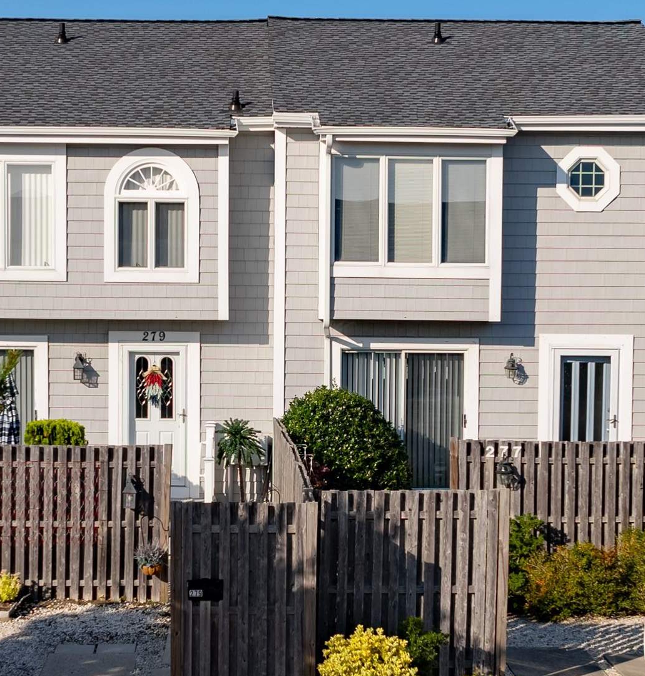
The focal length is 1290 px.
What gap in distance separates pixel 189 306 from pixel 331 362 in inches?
87.9

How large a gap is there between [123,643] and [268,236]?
853 cm

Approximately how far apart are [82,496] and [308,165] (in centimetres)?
683

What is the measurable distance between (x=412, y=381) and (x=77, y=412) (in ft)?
16.5

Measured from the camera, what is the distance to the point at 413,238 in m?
19.0

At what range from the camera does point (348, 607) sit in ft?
33.4

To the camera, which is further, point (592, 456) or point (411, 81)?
point (411, 81)

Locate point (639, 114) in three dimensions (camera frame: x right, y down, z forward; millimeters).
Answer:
(4592, -3216, 19721)

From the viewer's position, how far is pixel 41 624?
42.4 feet

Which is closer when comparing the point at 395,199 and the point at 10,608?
the point at 10,608

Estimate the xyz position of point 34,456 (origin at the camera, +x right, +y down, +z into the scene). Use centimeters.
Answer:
(-325, 133, 1428)

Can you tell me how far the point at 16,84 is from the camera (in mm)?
20226

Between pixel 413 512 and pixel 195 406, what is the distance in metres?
9.20

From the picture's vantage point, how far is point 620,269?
64.8 ft

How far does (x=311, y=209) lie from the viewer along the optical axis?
1900cm

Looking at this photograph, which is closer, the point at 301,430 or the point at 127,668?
the point at 127,668

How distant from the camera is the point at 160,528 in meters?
14.4

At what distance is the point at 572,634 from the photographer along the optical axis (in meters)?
13.2

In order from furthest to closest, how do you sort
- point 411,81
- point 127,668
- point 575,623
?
point 411,81 → point 575,623 → point 127,668

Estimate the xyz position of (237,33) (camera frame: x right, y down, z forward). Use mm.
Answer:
(-1518, -5308, 23123)

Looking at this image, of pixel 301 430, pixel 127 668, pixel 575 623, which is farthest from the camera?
pixel 301 430

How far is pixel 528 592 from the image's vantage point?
1386 centimetres

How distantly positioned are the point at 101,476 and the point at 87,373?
484cm
